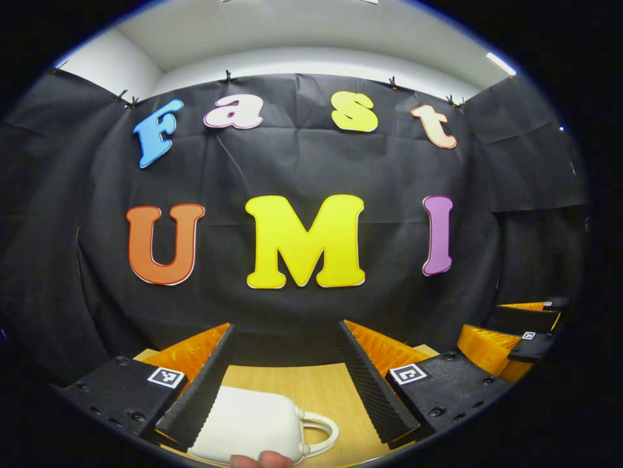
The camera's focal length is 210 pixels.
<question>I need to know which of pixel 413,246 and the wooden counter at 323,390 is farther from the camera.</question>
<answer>Pixel 413,246</answer>
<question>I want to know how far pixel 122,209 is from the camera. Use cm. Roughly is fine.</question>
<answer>About 49 centimetres</answer>
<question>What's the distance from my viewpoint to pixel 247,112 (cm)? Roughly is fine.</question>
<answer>About 57 centimetres</answer>
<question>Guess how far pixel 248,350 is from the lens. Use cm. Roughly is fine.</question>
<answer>About 51 centimetres</answer>
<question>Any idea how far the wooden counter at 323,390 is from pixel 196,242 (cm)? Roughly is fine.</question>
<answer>About 62 centimetres</answer>
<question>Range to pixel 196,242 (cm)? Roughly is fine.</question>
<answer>About 52 centimetres</answer>
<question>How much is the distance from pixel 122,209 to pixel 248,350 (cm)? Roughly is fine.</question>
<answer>About 69 centimetres</answer>
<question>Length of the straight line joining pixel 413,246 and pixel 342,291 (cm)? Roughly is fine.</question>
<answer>About 28 centimetres</answer>
